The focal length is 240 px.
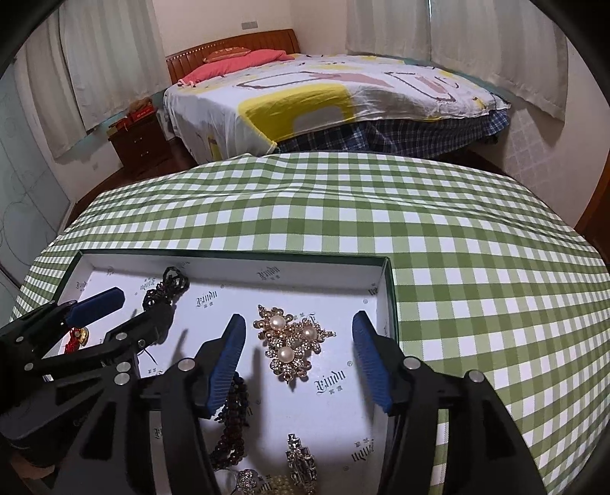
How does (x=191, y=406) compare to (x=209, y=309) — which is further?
(x=209, y=309)

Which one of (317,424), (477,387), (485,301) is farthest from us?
(485,301)

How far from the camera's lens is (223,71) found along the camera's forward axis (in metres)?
1.29

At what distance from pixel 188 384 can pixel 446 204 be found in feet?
0.95

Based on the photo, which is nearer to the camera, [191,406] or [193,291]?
[191,406]

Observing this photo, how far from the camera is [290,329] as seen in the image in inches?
5.55

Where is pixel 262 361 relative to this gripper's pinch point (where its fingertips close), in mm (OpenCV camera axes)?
(-23, 27, 9)

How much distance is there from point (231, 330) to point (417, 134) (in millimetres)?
670

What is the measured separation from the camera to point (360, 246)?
0.606 feet

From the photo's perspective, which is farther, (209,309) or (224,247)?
(224,247)

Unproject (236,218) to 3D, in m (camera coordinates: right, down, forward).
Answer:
(-0.057, -0.040, 0.213)

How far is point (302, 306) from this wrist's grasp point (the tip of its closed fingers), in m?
0.03

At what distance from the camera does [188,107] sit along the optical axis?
0.65m

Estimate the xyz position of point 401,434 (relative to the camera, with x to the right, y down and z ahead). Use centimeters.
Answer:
(2.9, 4.8, 4.6)

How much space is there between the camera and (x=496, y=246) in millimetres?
164

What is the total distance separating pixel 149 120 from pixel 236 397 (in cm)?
213.7

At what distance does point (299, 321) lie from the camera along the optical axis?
0.15m

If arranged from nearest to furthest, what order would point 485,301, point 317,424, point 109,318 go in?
point 317,424 → point 485,301 → point 109,318

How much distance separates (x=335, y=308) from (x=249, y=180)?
21.0cm

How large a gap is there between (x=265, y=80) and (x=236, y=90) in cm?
11.4

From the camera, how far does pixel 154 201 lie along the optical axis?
0.27 m

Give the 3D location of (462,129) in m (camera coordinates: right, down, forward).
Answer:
(0.621, -0.494, 0.606)

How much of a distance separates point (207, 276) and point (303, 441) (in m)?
0.14

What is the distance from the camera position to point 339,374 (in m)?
0.13

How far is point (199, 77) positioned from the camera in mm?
1265

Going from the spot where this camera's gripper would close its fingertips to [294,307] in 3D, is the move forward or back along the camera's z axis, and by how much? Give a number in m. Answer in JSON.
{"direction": "forward", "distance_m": 0.029}

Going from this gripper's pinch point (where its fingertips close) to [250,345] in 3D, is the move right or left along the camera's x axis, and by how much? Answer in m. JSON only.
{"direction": "left", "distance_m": 0.032}
